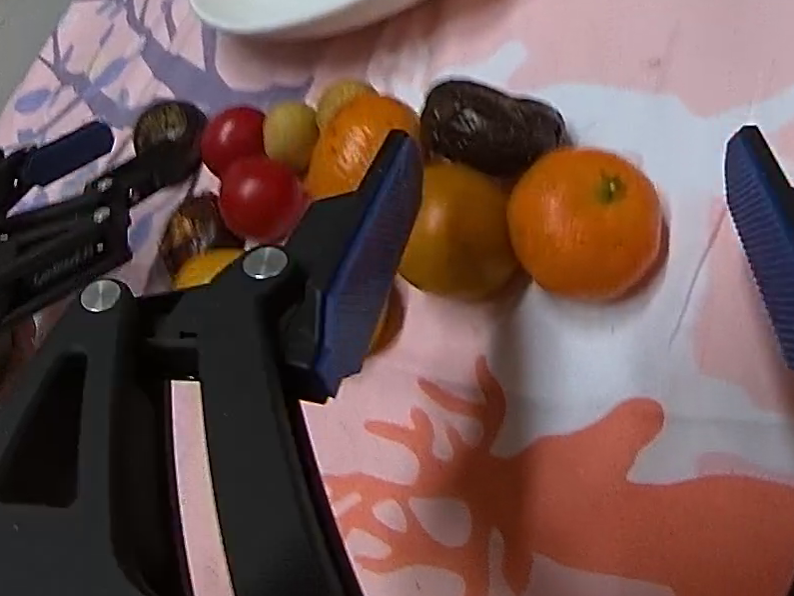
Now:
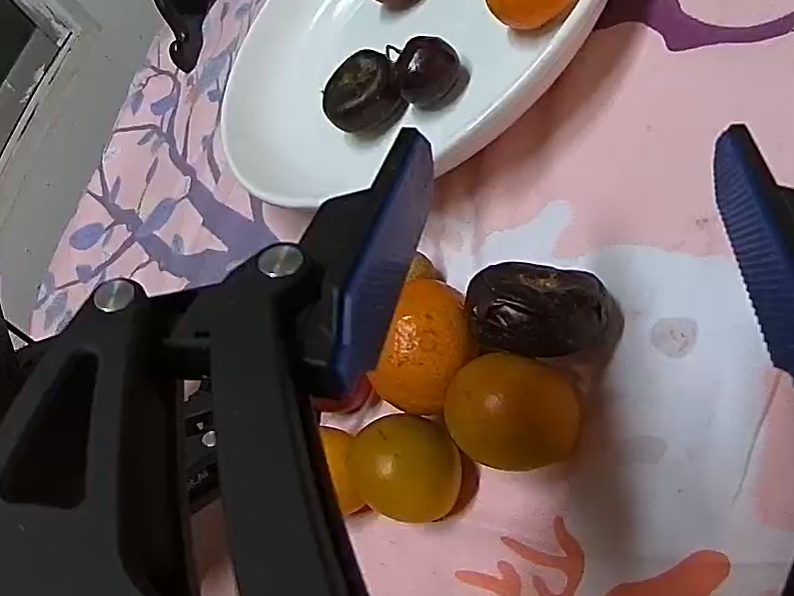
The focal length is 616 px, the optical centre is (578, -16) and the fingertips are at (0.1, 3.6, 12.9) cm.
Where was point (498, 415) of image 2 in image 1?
[438, 232]
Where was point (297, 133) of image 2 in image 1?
out of view
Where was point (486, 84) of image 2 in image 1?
out of view
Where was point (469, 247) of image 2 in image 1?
[420, 81]
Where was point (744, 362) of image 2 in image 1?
[690, 201]
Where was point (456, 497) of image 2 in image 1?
[379, 339]
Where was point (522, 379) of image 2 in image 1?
[468, 192]
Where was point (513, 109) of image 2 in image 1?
out of view
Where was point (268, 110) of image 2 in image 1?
out of view
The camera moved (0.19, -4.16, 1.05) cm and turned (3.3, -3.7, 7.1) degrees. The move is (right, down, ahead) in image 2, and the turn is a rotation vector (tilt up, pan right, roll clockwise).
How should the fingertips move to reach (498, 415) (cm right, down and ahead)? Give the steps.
In image 1: (438, 232)
Lens distortion: too large to triangulate
Depth by eye ≈ 12.8 cm
Right of the camera ≈ -2.0 cm
Down from the camera ≈ 11.0 cm
From the fingertips = (right, down, depth) - fingertips = (-2.0, 11.0, 12.8) - (0.1, 3.6, 12.9) = (-2.1, 7.4, -0.1) cm
Between the fingers? no
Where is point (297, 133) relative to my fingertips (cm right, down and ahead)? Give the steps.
In image 1: out of view, so can't triangulate
Depth by eye ≈ 29.6 cm
Right of the camera ≈ -14.9 cm
Down from the camera ≈ 7.9 cm
From the fingertips = (right, down, depth) - fingertips = (-14.9, 7.9, 29.6) - (0.1, 3.6, 12.9) = (-15.0, 4.3, 16.7) cm
Between the fingers? no
